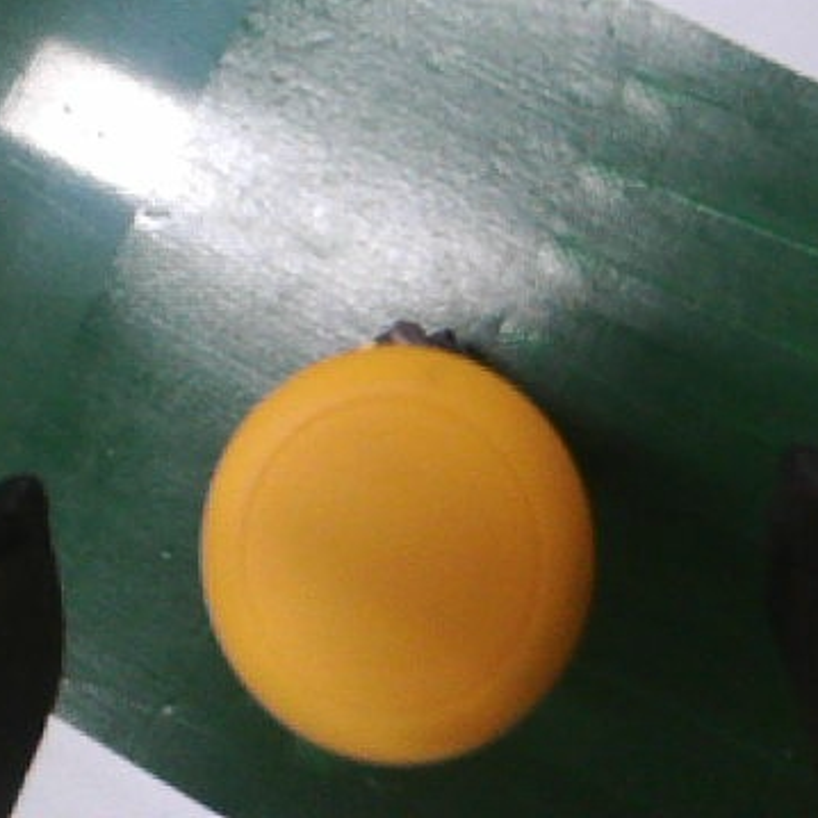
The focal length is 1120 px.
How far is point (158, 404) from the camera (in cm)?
18.6
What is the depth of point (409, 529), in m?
0.110
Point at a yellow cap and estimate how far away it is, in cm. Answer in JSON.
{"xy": [399, 554], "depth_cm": 10.9}
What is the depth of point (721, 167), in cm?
18.0
